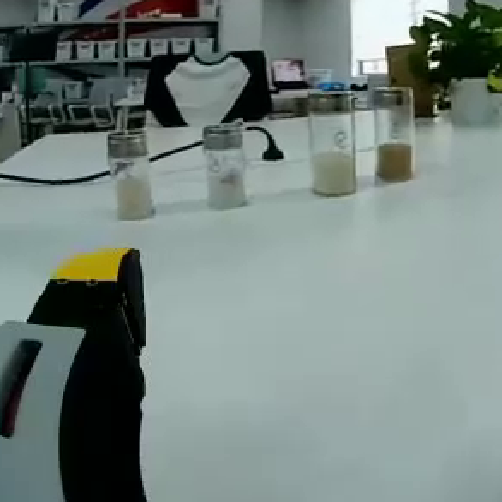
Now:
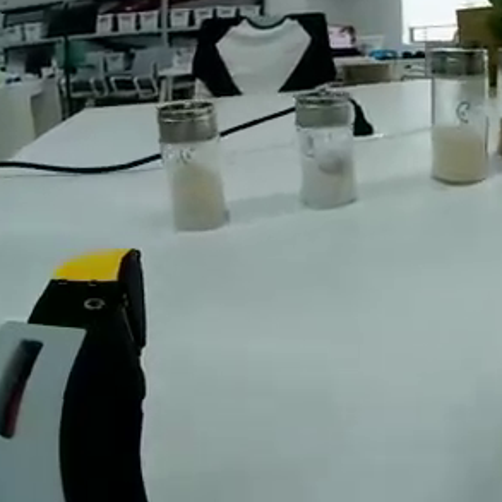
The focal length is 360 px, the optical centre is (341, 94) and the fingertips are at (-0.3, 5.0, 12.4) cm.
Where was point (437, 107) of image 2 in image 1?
[315, 136]
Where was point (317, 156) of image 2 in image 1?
[220, 172]
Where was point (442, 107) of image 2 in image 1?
[320, 136]
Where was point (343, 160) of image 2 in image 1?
[234, 174]
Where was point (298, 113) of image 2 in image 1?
[206, 140]
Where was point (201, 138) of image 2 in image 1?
[135, 156]
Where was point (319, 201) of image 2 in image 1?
[219, 204]
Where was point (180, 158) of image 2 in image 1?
[124, 173]
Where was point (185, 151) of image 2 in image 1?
[127, 168]
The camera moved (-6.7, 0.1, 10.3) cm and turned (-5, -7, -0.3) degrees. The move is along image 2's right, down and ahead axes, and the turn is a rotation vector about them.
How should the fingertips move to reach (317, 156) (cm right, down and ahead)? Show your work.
In image 1: (220, 172)
Lens distortion: too large to triangulate
Estimated depth ≈ 27.2 cm
Right of the camera = (x − centre x) × depth ÷ focal length = (317 − 341) × 27.2 ÷ 360 = -1.8 cm
Down from the camera = (y − centre y) × depth ÷ focal length = (156 − 94) × 27.2 ÷ 360 = 4.7 cm
From the fingertips = (right, down, depth) − fingertips = (-1.8, 4.7, 27.2) − (-0.3, 5.0, 12.4) = (-1.5, -0.3, 14.8) cm
Between the fingers? no
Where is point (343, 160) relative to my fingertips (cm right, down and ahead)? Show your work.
In image 1: (234, 174)
Lens distortion: too large to triangulate
Estimated depth ≈ 27.8 cm
Right of the camera = (x − centre x) × depth ÷ focal length = (343 − 341) × 27.8 ÷ 360 = 0.2 cm
Down from the camera = (y − centre y) × depth ÷ focal length = (160 − 94) × 27.8 ÷ 360 = 5.1 cm
From the fingertips = (right, down, depth) − fingertips = (0.2, 5.1, 27.8) − (-0.3, 5.0, 12.4) = (0.5, 0.1, 15.4) cm
Between the fingers? no
